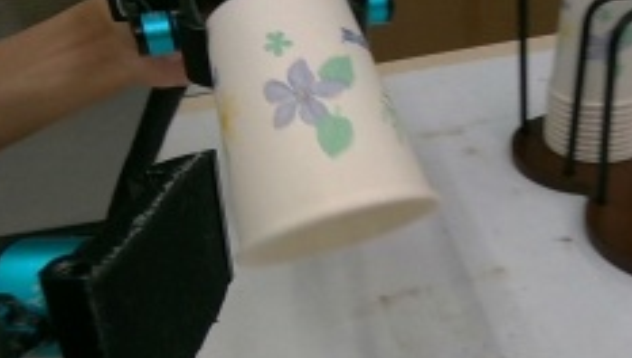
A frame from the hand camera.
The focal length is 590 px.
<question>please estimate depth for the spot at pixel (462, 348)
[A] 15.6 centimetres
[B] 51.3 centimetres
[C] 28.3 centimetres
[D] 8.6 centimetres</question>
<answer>[C] 28.3 centimetres</answer>
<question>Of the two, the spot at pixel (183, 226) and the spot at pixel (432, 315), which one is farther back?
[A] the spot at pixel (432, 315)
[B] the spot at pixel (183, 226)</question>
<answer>[A] the spot at pixel (432, 315)</answer>
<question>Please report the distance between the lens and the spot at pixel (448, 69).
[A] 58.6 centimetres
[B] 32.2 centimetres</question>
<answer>[A] 58.6 centimetres</answer>
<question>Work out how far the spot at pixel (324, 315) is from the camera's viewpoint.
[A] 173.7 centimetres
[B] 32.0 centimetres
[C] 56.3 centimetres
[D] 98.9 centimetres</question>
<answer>[B] 32.0 centimetres</answer>
